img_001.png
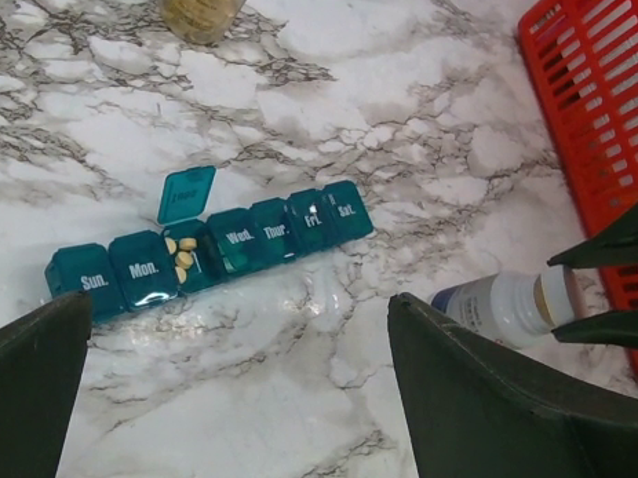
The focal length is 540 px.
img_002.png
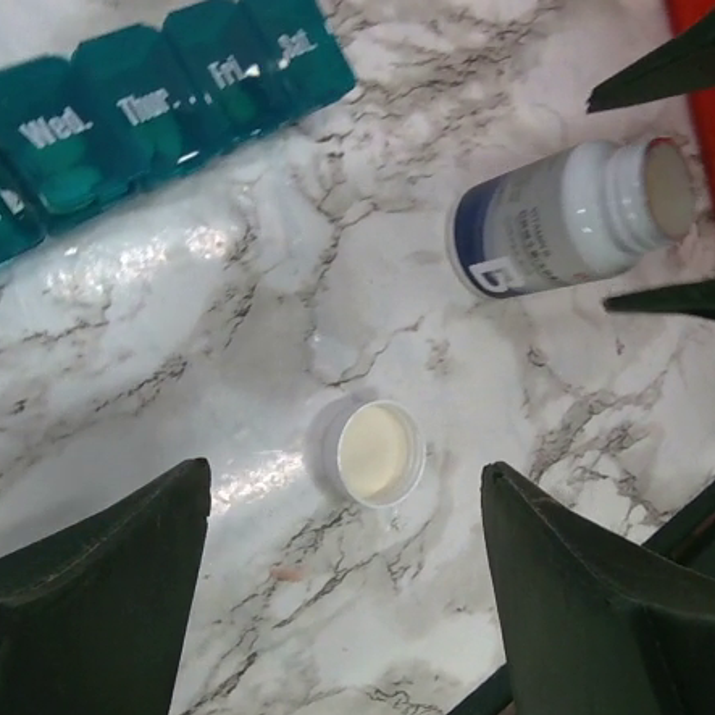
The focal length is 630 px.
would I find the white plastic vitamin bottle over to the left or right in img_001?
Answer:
Right.
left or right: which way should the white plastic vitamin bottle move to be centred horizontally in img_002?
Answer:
Left.
